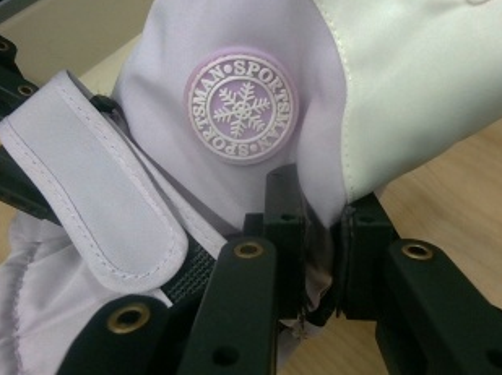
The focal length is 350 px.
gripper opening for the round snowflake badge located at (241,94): 2.5 cm.
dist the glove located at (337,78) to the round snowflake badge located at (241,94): 2.2 cm.
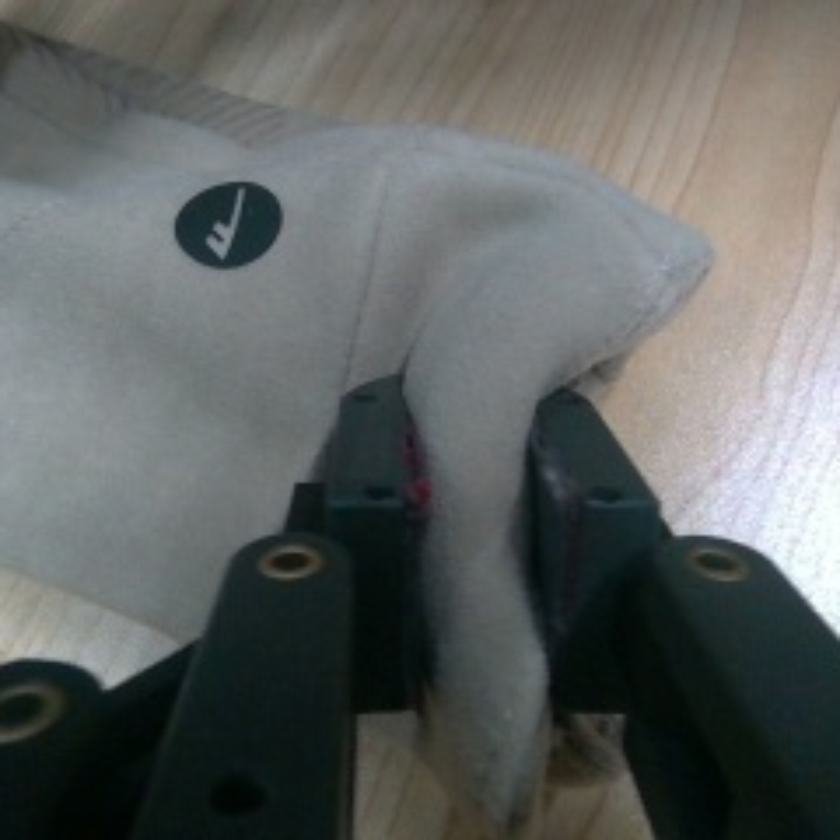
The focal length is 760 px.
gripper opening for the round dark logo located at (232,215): 1.7 cm.
